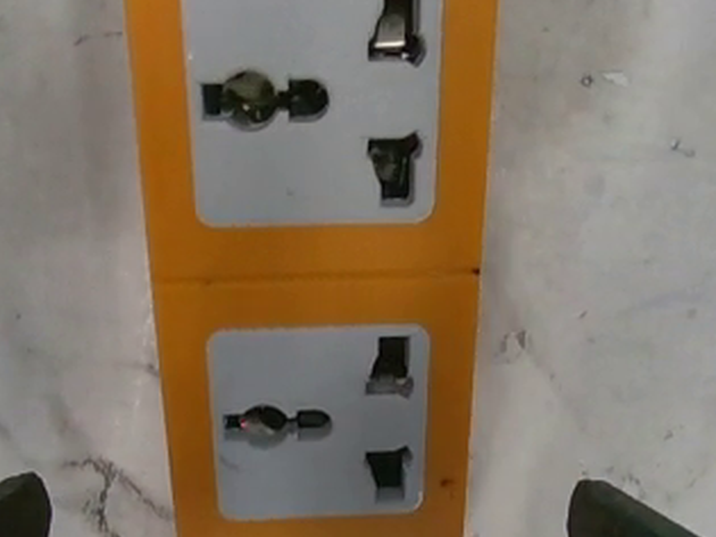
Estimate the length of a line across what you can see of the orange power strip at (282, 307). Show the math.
True size ≈ 4.8 cm
Edges: (155, 307), (476, 307)
Size in pixels = 476 - 155 = 321 px
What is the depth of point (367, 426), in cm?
14.2
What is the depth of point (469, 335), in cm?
13.6
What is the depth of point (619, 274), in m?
0.17
